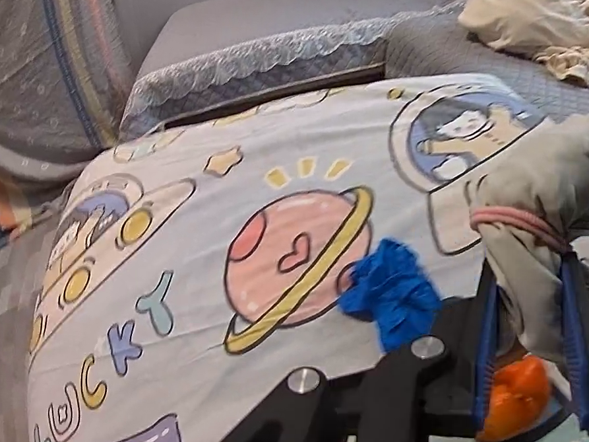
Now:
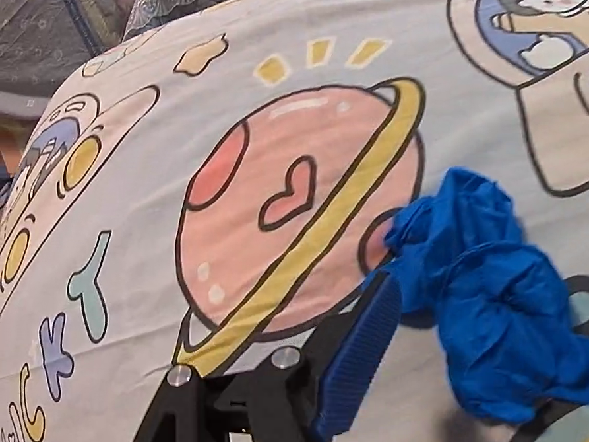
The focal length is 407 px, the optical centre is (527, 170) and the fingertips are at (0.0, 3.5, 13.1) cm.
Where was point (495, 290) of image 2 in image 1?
[401, 297]
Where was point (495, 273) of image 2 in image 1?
[402, 288]
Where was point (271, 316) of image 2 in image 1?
[286, 316]
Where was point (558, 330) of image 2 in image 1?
[435, 318]
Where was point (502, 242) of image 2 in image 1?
[406, 273]
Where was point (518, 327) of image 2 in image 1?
[413, 315]
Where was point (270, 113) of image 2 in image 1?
[279, 206]
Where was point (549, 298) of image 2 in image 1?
[429, 301]
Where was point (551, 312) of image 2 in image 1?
[431, 308]
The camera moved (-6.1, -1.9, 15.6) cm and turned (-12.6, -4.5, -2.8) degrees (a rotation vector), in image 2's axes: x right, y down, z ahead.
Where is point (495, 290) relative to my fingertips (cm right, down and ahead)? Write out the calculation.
Match in image 1: (401, 297)
Lens distortion: too large to triangulate
Depth by eye: about 14.7 cm
Right of the camera: about -1.2 cm
Down from the camera: about 4.5 cm
Offset = (right, down, depth) - fingertips = (-1.2, 4.5, 14.7) - (0.0, 3.5, 13.1) = (-1.2, 1.0, 1.6) cm
Between the fingers? maybe
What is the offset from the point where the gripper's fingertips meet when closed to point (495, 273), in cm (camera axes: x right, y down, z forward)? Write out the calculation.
Match in image 1: (402, 288)
Lens distortion: too large to triangulate
Depth by eye: about 14.9 cm
Right of the camera = (x - centre x) * depth / focal length = (495 - 527) * 14.9 / 407 = -1.2 cm
Down from the camera = (y - centre y) * depth / focal length = (273 - 170) * 14.9 / 407 = 3.8 cm
Offset = (right, down, depth) - fingertips = (-1.2, 3.8, 14.9) - (0.0, 3.5, 13.1) = (-1.2, 0.3, 1.8) cm
Between the fingers? no
